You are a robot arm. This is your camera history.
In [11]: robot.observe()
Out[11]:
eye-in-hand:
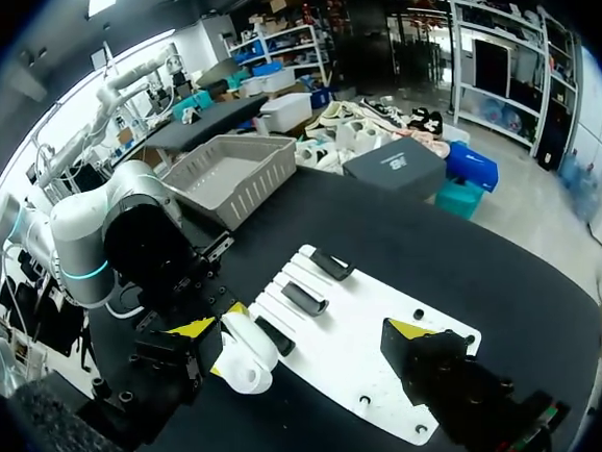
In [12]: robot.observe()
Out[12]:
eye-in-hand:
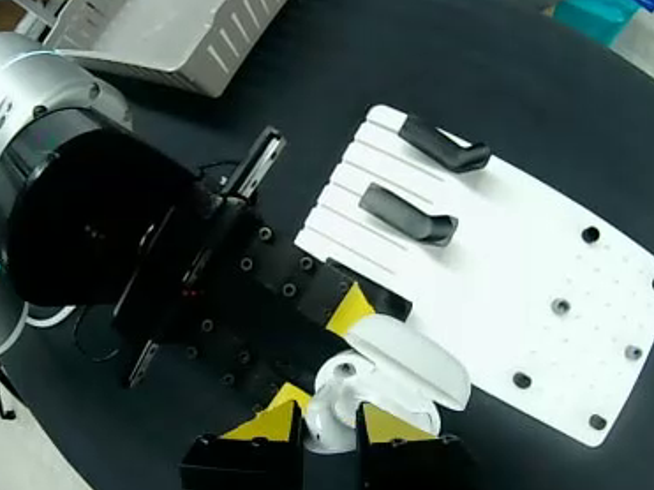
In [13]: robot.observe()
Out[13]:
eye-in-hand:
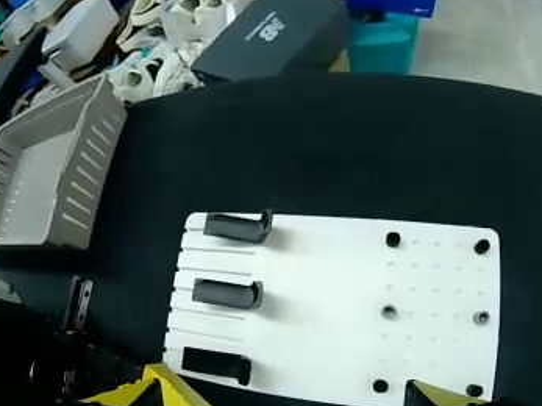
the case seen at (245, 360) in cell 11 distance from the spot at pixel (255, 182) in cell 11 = 0.353 m.
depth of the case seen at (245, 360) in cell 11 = 0.115 m.
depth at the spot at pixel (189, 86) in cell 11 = 1.061 m.
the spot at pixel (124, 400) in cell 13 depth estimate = 0.079 m.
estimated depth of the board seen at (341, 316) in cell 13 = 0.252 m.
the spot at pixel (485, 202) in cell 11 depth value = 1.216 m.
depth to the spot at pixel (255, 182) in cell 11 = 0.421 m.
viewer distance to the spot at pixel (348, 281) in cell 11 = 0.286 m.
